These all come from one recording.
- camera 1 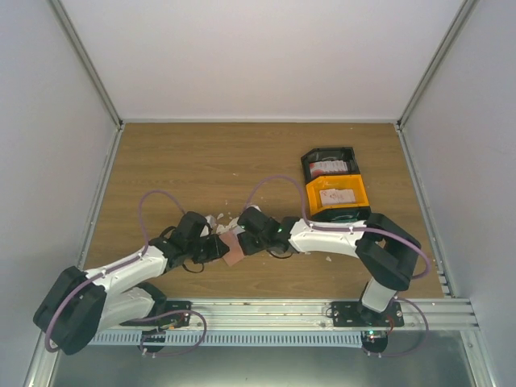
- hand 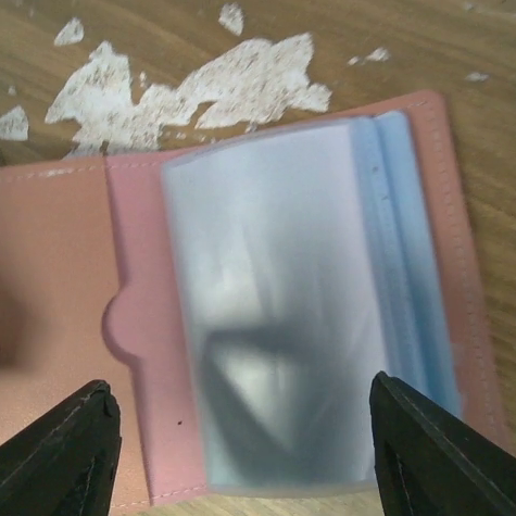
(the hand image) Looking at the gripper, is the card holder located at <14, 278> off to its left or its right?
Left.
